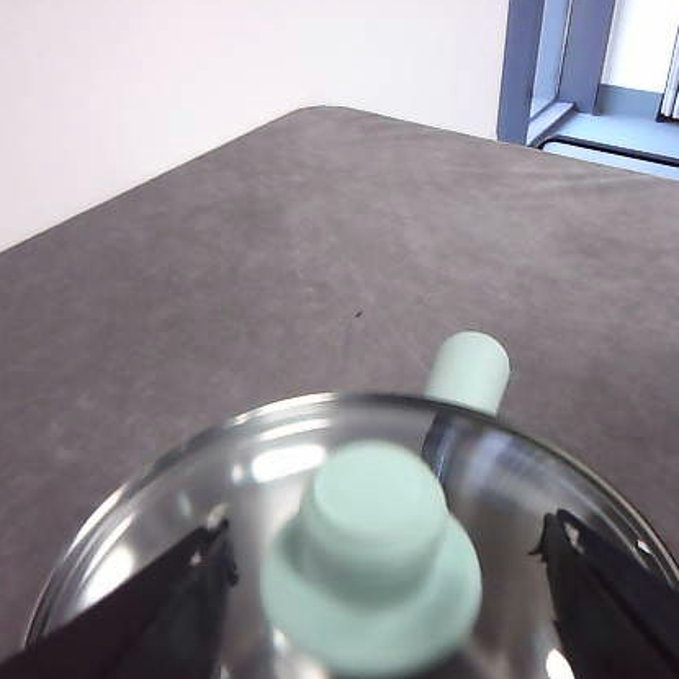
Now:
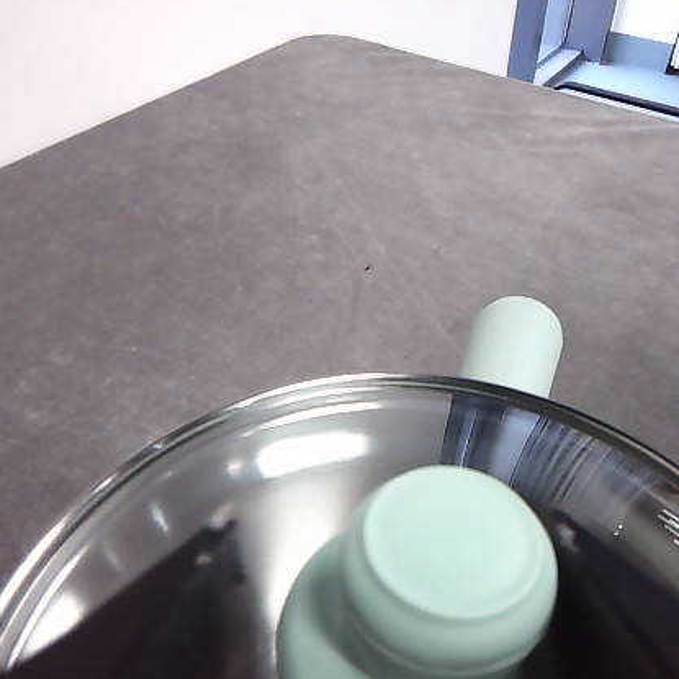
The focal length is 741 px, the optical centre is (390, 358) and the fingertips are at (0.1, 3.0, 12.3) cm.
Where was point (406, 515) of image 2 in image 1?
[343, 477]
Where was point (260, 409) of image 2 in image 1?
[251, 426]
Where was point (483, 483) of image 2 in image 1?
[395, 451]
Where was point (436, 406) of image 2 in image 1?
[389, 420]
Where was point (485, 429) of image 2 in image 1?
[429, 438]
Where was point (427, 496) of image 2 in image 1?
[358, 463]
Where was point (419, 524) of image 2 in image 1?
[355, 484]
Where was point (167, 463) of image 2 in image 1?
[174, 473]
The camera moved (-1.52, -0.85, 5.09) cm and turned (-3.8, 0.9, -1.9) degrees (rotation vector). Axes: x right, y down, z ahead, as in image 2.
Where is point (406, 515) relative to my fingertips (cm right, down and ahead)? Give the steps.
Same point in image 1: (343, 477)
Lens distortion: small
Corrected for the turn = (343, 477) rotated by (3.8, -0.9, 1.9) degrees = (329, 425)
Parallax in y = 425 - 515 = -90 px
Pixels from centre = 425 - 358 = 67 px
Depth = (focal length × move down - pixels from centre × move ahead) / parallax = (741 × (-0.85) - 67 × 5.09) / (-90) = (-629.85 - 341.03) / (-90) = -970.88 / (-90) = 10.8 cm
Right of the camera = (x - centre x) × depth / focal length = (406 - 390) × 10.8 / 741 = 0.2 cm
Down from the camera = (y - centre y) × depth / focal length = (515 - 358) × 10.8 / 741 = 2.3 cm
From the fingertips = (right, down, depth) - fingertips = (0.2, 2.3, 10.8) - (0.1, 3.0, 12.3) = (0.1, -0.7, -1.5) cm
Between the fingers? maybe
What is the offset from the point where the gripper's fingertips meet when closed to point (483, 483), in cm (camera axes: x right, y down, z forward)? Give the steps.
Same point in image 1: (395, 451)
Lens distortion: small
Corrected for the turn = (395, 451) rotated by (3.8, -0.9, 1.9) degrees = (381, 401)
Parallax in x = 381 - 483 = -102 px
Pixels from centre = 381 - 390 = -9 px
Depth = (focal length × move right - pixels from centre × move ahead) / parallax = (741 × (-1.52) - (-9) × 5.09) / (-102) = (-1126.32 - (-45.81)) / (-102) = -1080.51 / (-102) = 10.6 cm
Right of the camera = (x - centre x) × depth / focal length = (483 - 390) × 10.6 / 741 = 1.3 cm
Down from the camera = (y - centre y) × depth / focal length = (483 - 358) × 10.6 / 741 = 1.8 cm
From the fingertips = (right, down, depth) - fingertips = (1.3, 1.8, 10.6) - (0.1, 3.0, 12.3) = (1.2, -1.2, -1.7) cm
Between the fingers? maybe
